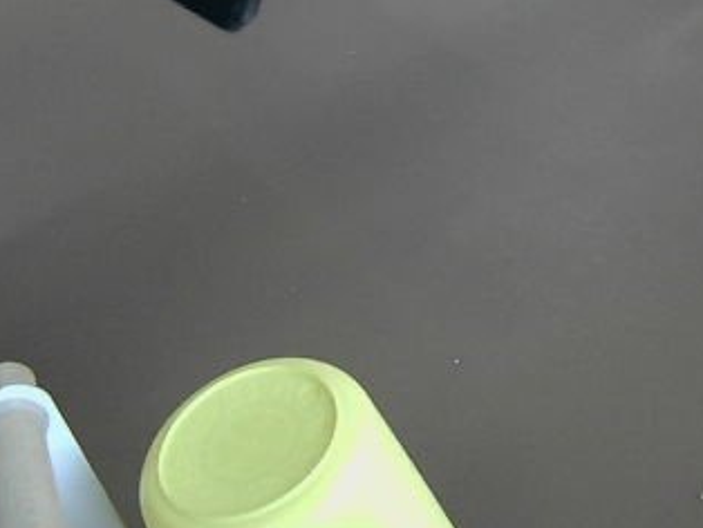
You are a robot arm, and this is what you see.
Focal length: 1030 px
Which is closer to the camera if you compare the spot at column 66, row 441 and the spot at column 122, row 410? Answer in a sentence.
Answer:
The nearer to the camera, of the spot at column 66, row 441 and the spot at column 122, row 410, is the spot at column 66, row 441.
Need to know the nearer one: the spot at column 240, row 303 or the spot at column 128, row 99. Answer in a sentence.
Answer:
Of the spot at column 128, row 99 and the spot at column 240, row 303, the one nearer the lens is the spot at column 240, row 303.
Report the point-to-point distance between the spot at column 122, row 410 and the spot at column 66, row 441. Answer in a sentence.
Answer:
Going straight from the spot at column 122, row 410 to the spot at column 66, row 441 covers 247 mm.
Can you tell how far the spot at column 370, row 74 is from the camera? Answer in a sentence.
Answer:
The range from the camera to the spot at column 370, row 74 is 686 mm.
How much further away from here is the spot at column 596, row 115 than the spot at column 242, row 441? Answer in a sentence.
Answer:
The depth of the spot at column 596, row 115 exceeds that of the spot at column 242, row 441 by 344 mm.
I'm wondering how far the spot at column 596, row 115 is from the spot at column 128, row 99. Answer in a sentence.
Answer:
The real-world distance between the spot at column 128, row 99 and the spot at column 596, row 115 is approximately 335 mm.
